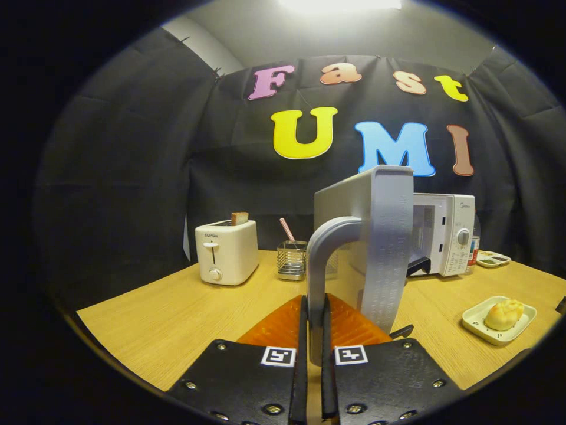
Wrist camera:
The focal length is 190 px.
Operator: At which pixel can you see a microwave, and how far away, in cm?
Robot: (x=444, y=233), 34.8 cm
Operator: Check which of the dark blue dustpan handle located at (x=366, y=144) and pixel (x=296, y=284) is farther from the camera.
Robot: can't see any dark blue dustpan handle
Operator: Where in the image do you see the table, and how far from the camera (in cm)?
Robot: (x=168, y=307), 32.1 cm
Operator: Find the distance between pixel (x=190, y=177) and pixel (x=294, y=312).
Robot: 99.1 cm
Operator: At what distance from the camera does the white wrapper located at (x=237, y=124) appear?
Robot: not visible
